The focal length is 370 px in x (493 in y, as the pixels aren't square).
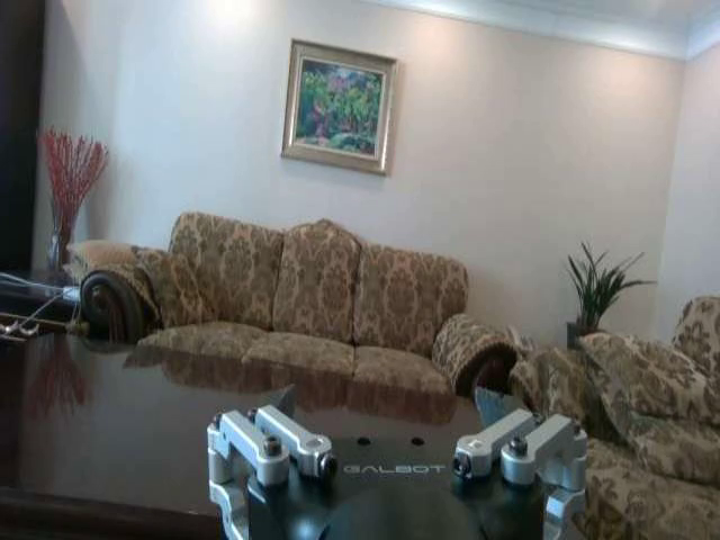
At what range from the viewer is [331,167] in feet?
9.151

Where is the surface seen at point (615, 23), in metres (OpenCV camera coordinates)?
(1.932, -1.442, 2.780)

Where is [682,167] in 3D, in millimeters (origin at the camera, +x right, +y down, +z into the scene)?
(2413, -611, 2749)

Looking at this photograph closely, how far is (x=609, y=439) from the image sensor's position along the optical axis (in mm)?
1497

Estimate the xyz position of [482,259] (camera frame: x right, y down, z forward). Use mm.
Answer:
(911, -91, 2807)

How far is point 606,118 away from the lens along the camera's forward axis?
2.806 metres

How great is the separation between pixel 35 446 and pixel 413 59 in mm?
2718

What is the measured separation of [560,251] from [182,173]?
9.573ft

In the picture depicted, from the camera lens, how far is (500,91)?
278.6 centimetres

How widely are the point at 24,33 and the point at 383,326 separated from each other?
9.500 feet

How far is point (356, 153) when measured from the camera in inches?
109.45

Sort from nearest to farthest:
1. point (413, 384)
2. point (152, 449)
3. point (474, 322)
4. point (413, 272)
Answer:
1. point (152, 449)
2. point (413, 384)
3. point (474, 322)
4. point (413, 272)

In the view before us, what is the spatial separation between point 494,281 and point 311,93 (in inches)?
68.94

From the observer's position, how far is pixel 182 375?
51.52 inches

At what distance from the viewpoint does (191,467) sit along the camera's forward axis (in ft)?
2.672

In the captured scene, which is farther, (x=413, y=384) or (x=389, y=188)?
(x=389, y=188)

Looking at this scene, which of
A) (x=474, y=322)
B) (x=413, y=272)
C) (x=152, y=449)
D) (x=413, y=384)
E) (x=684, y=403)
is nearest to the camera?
(x=152, y=449)

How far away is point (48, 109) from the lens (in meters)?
2.714

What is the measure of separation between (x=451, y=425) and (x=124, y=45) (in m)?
3.046

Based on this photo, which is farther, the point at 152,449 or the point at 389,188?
the point at 389,188

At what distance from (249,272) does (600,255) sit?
262.8 centimetres

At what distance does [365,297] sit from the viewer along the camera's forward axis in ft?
8.079

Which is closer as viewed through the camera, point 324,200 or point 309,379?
point 309,379
